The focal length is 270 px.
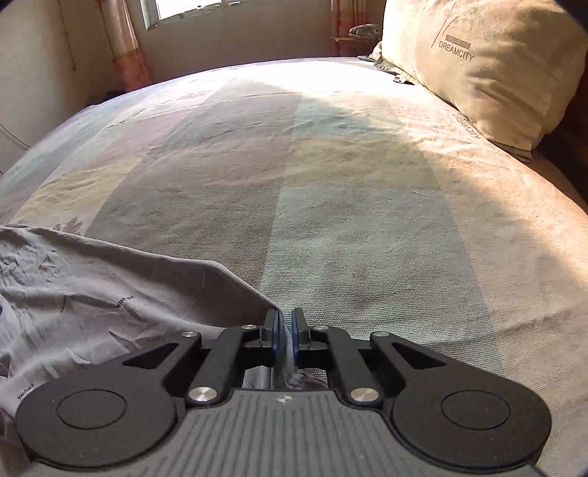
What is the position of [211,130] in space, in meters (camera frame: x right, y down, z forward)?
(-0.125, -0.206, 0.417)

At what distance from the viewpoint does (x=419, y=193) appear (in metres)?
0.254

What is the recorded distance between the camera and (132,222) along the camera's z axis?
26.7 centimetres

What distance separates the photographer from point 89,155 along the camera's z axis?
0.470 m

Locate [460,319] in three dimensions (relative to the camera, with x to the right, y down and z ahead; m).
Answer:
(0.122, 0.047, 0.159)

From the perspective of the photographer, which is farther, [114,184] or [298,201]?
[114,184]

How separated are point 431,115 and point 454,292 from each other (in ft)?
1.291

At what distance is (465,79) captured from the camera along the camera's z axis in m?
0.329

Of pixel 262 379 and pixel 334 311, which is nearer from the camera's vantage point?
pixel 262 379

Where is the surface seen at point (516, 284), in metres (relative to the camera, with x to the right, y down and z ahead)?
(0.192, 0.026, 0.166)

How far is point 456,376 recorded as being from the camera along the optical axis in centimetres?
5.6

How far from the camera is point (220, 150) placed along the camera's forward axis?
35.3 centimetres

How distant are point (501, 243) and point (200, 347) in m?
0.258

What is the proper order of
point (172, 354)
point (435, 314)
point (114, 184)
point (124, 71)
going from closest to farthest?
point (172, 354) → point (435, 314) → point (114, 184) → point (124, 71)

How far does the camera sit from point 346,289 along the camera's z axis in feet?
0.619

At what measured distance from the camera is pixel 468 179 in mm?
264

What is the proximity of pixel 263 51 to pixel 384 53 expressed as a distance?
1.539 metres

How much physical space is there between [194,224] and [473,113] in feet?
1.580

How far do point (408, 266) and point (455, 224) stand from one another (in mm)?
79

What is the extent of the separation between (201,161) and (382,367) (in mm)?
339

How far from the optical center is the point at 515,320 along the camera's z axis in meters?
0.146

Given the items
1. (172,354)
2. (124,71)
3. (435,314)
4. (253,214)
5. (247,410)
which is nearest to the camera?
(247,410)

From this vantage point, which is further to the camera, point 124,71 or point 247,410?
point 124,71
